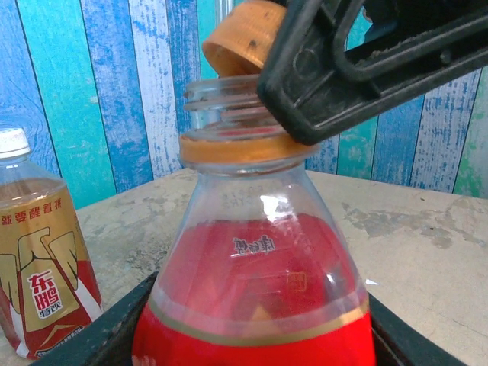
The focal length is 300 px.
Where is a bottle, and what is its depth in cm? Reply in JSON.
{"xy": [49, 293], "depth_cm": 22.6}
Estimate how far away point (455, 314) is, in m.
0.283
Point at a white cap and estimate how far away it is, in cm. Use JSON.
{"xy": [14, 144], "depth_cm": 20.5}
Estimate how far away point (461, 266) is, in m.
0.352
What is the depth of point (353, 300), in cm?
6.0
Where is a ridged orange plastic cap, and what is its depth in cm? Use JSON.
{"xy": [236, 49], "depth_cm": 5.5}
